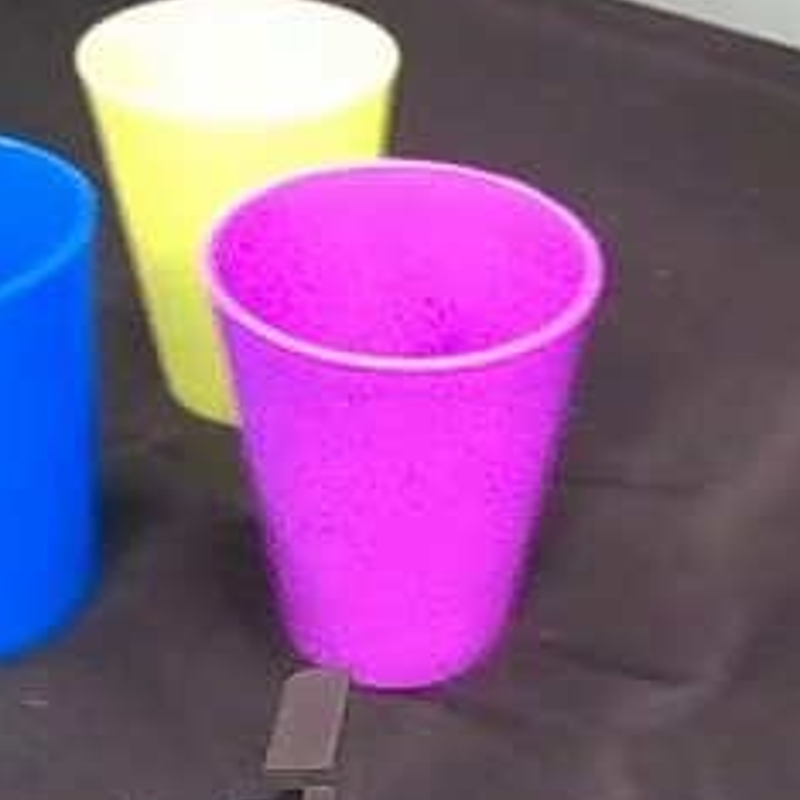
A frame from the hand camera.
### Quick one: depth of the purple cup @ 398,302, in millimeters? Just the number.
255

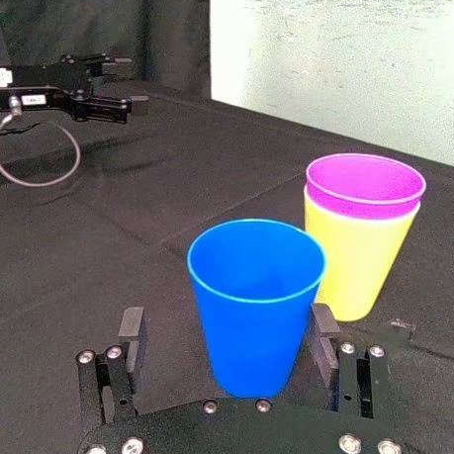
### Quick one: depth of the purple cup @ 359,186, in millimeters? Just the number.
251

